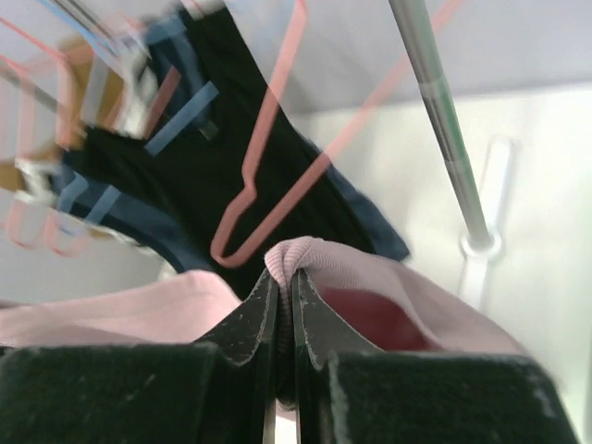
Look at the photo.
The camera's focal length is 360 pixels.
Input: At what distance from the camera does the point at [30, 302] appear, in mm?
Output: It's 700 mm away.
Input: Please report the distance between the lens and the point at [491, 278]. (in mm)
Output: Roughly 537 mm.
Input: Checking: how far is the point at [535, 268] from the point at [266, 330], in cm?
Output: I'd say 55.8 cm.
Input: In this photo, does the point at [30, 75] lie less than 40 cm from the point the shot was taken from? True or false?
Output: False.
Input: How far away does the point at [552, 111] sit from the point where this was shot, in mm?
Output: It's 602 mm away.
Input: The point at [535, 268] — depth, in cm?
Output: I'd estimate 51.7 cm.
